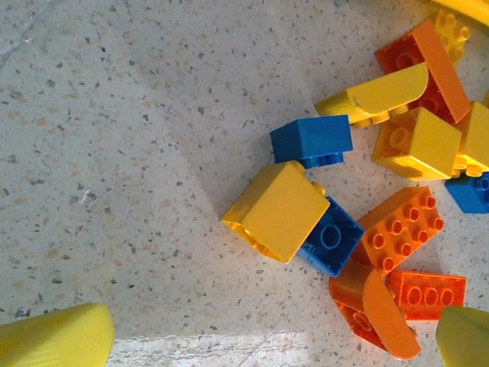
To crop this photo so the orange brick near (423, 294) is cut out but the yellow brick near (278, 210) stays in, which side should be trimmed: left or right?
right
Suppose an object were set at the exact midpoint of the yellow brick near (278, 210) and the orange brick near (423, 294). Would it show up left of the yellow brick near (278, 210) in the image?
no
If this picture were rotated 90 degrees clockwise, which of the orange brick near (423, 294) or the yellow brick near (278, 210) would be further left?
the orange brick
